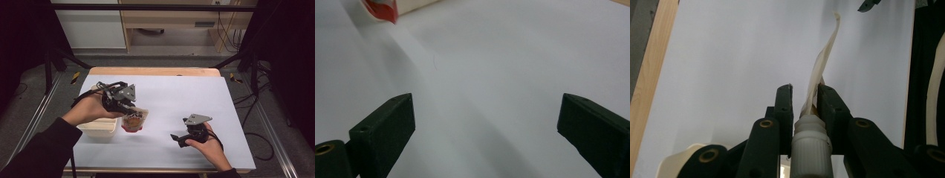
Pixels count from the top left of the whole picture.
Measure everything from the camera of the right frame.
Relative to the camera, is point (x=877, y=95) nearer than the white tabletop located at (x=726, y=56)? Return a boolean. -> true
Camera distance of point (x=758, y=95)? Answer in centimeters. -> I'd say 31.2 centimeters.
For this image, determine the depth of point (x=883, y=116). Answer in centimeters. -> About 26.6 centimeters from the camera.
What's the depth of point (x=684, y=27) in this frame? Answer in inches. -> About 14.4 inches.
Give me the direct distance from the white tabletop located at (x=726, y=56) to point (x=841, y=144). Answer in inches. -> roughly 12.3 inches
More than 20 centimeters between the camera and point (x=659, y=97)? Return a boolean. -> true
